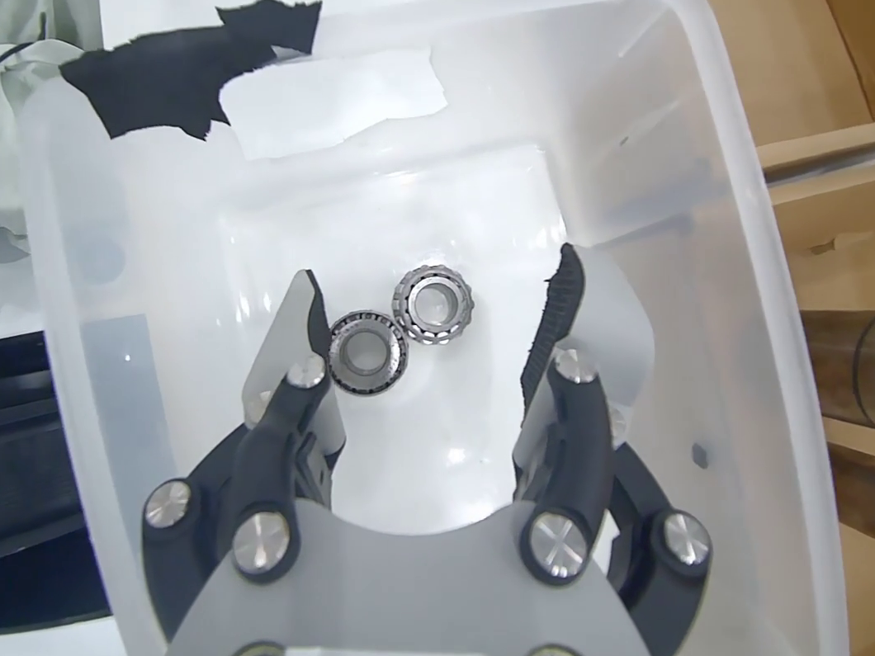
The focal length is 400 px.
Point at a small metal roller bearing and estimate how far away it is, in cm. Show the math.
Position in the image: (431, 299)
Endpoints: (393, 304), (473, 304)
Size in pixels = 473 - 393 = 80 px
True size ~ 3.7 cm
Distance = focal length * true size / size in pixels = 400 * 3.7 / 80 = 18.5 cm
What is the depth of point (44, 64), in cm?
33.0
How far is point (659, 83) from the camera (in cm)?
12.6
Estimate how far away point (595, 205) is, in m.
0.183
